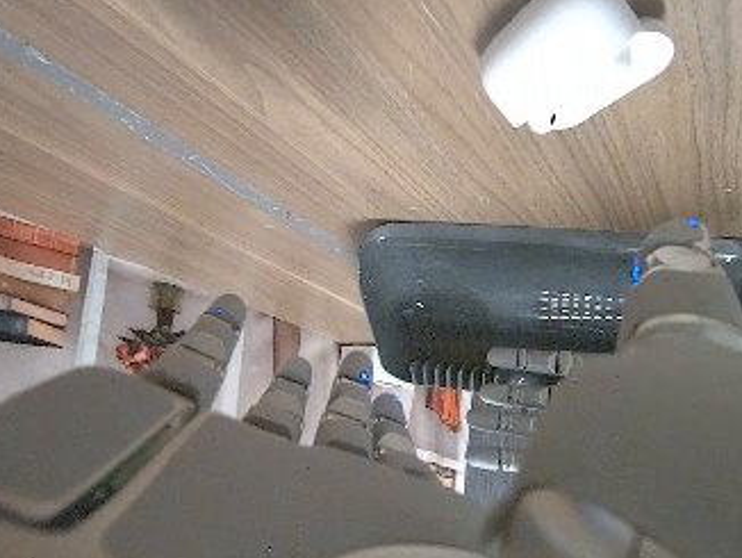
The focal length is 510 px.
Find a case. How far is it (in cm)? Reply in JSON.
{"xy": [576, 48], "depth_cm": 18.1}
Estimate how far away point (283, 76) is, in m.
0.246
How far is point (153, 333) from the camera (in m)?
0.590
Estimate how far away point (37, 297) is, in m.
0.493
